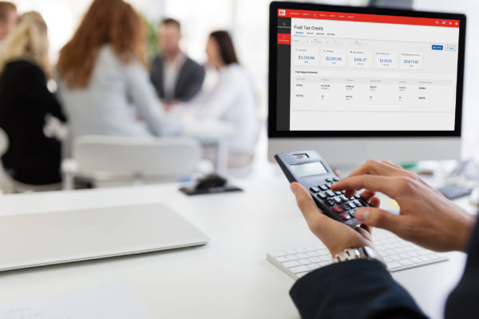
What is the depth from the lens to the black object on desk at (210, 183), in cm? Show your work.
Edges: (181, 192), (240, 187)
True size parallel to the image plane ~ 15.5 cm
Apparent size = sqrt((240 - 181)**2 + (192 - 187)**2) = 59 px
Focal length ~ 440 px
Depth = focal length * true size / apparent size = 440 * 15.5 / 59 = 115.6 cm
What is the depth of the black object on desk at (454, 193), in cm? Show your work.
Edges: (437, 189), (472, 189)
True size parallel to the image plane ~ 9.4 cm
Apparent size = 472 - 437 = 35 px
Depth = focal length * true size / apparent size = 440 * 9.4 / 35 = 118.2 cm
